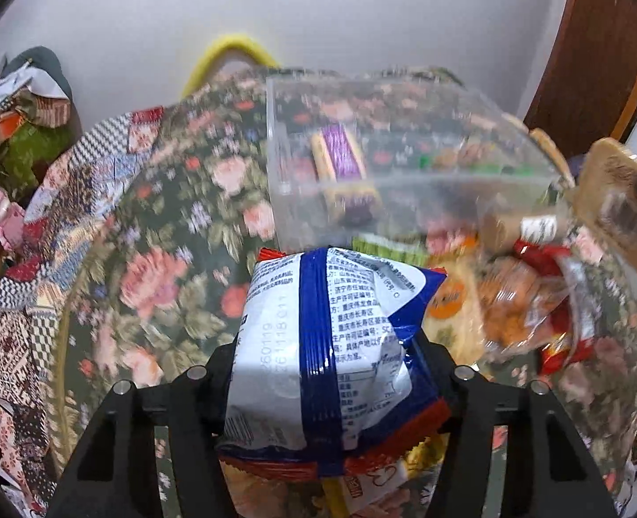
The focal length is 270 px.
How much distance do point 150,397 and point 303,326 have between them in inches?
2.23

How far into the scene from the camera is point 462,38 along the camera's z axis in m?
1.04

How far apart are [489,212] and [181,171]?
11.64 inches

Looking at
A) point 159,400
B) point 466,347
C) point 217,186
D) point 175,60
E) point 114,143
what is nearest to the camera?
point 159,400

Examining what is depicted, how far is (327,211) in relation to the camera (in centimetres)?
17.0

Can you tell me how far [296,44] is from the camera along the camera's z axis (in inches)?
39.30

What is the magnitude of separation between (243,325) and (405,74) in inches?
24.98

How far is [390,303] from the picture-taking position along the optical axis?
0.311ft

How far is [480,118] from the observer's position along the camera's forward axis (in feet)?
0.83

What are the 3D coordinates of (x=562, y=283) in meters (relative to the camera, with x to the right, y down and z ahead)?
(0.187, 0.021, 0.146)

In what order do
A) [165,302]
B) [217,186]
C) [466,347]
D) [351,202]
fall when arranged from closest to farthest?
1. [466,347]
2. [351,202]
3. [165,302]
4. [217,186]

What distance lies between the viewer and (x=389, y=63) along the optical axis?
117.4 cm

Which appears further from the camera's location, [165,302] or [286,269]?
[165,302]

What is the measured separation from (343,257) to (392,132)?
0.26 m

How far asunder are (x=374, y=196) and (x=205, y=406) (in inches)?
5.70

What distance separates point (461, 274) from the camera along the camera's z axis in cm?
15.5

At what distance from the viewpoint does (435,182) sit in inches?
6.26

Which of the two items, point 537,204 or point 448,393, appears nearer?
point 448,393

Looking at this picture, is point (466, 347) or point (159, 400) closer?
point (159, 400)

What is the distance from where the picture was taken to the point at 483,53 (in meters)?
1.13

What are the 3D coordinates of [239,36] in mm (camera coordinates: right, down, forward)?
(-378, -1001, 894)

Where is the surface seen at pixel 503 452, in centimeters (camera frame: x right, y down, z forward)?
(12.2, 13.4, 11.6)

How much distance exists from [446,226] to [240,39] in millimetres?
1285
